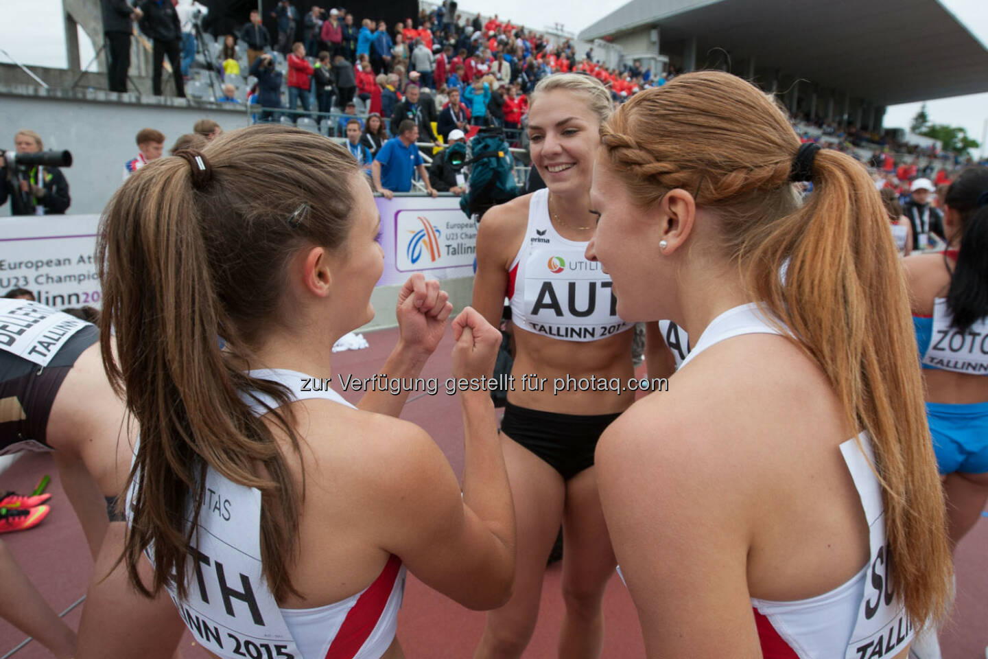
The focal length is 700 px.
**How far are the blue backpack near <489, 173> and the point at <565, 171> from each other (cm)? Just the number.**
163.3

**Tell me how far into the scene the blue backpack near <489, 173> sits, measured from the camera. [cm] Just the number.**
394.9

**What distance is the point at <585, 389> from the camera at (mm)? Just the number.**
2396

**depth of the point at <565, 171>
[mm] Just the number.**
2376

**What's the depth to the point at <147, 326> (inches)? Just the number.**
53.3

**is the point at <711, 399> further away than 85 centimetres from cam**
yep

